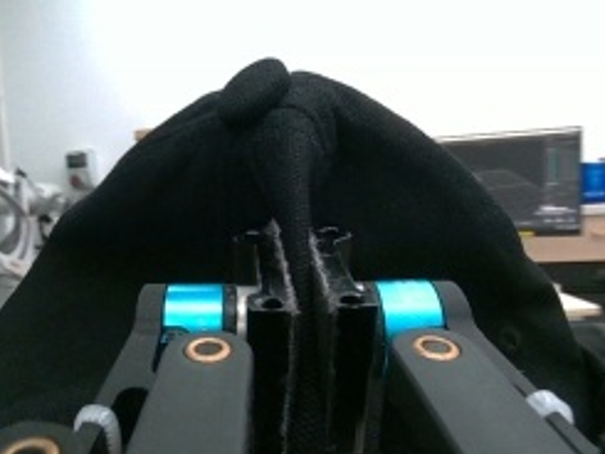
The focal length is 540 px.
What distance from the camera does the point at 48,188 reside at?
319.1cm

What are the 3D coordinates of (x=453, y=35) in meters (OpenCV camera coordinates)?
(0.735, -0.951, 2.815)

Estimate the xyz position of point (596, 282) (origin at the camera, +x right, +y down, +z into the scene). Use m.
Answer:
(1.261, 0.245, 2.499)

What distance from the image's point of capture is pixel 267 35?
293.2 cm

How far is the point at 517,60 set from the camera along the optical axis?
9.149 ft

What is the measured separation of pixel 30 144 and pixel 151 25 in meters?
1.07

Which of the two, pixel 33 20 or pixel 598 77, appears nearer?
pixel 598 77

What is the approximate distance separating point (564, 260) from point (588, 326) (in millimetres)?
320

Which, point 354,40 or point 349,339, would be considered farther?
point 354,40

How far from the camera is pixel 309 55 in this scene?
9.552ft

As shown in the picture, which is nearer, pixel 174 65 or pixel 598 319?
pixel 598 319

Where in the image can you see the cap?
[398, 218]

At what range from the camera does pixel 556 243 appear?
8.157 ft

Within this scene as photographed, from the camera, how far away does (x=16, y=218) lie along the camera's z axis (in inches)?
109.37

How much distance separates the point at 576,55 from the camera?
9.050 ft

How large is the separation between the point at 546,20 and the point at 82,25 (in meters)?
2.49

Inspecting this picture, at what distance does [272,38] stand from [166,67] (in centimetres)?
62.7

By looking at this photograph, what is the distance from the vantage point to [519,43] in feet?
9.13
